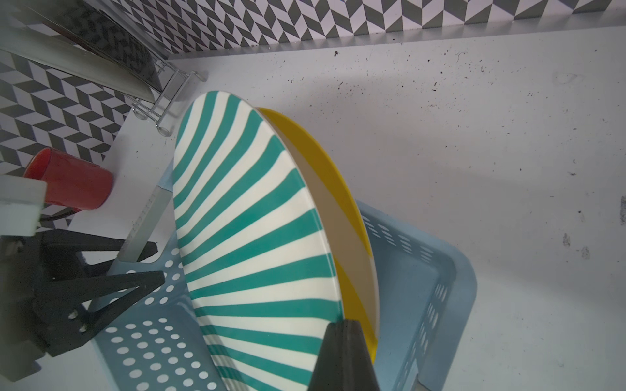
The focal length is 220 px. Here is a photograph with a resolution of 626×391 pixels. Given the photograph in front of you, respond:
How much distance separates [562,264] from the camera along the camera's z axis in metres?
0.17

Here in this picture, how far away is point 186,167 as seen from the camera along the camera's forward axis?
19.3 cm

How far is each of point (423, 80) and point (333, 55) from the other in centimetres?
13.9

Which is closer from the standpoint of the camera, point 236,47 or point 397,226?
point 397,226

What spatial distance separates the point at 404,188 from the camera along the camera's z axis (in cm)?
23.0

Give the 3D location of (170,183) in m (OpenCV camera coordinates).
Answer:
(-0.158, -0.017, 0.226)

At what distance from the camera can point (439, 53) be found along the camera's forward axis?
26.2 centimetres

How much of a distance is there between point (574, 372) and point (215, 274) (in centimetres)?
27.2

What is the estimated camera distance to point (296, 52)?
1.165 feet

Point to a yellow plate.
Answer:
(325, 162)

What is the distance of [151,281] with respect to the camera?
221mm

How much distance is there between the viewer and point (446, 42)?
0.26 metres

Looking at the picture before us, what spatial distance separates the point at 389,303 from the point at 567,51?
288 mm

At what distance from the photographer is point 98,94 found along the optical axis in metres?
0.49

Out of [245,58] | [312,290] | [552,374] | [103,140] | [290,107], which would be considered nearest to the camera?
[312,290]

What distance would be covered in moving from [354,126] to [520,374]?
0.844 feet

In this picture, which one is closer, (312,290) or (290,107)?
(312,290)

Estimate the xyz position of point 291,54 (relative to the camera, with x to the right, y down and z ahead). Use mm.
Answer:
(-50, -225, 359)
